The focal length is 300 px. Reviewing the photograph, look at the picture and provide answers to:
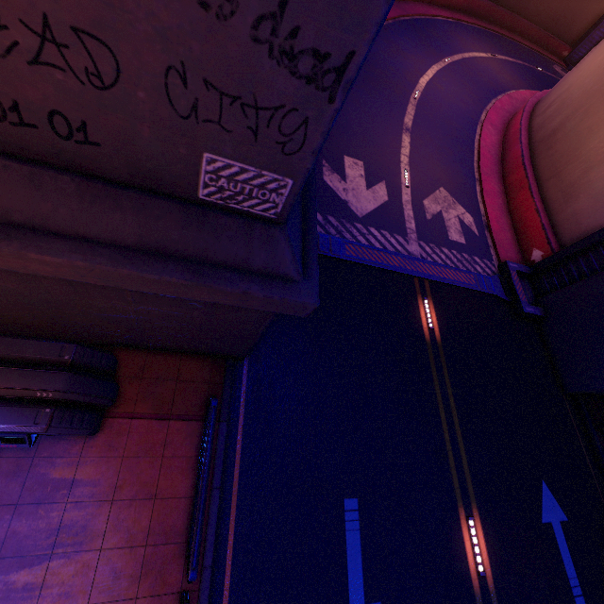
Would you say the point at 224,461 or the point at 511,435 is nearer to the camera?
the point at 224,461

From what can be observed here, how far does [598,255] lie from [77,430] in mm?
16827

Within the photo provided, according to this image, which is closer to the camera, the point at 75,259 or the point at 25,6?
the point at 25,6

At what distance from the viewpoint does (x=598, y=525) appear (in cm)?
945

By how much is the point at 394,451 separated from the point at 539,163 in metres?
17.1

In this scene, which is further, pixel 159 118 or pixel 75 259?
pixel 75 259

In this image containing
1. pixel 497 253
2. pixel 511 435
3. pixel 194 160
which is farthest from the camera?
pixel 497 253

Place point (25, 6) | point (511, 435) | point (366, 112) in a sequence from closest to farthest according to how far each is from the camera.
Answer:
point (25, 6) → point (511, 435) → point (366, 112)

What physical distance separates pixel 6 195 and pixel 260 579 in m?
7.41

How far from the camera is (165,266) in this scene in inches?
139

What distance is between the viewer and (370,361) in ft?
29.4

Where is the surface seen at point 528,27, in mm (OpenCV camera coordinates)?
(26125, -31688, 34906)

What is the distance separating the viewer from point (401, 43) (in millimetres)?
20969

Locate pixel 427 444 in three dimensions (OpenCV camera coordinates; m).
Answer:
(3.51, 4.01, 8.47)

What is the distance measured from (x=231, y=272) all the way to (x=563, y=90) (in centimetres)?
2441

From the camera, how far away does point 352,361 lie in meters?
8.73

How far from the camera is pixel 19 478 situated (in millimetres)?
5160

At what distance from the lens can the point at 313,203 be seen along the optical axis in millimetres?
4906

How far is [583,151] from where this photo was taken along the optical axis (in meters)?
13.8

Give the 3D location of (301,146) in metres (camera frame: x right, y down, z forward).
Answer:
(0.00, -1.43, 2.78)

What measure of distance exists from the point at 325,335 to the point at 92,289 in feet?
19.4

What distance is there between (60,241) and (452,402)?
33.7ft

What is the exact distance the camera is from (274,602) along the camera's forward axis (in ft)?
19.1
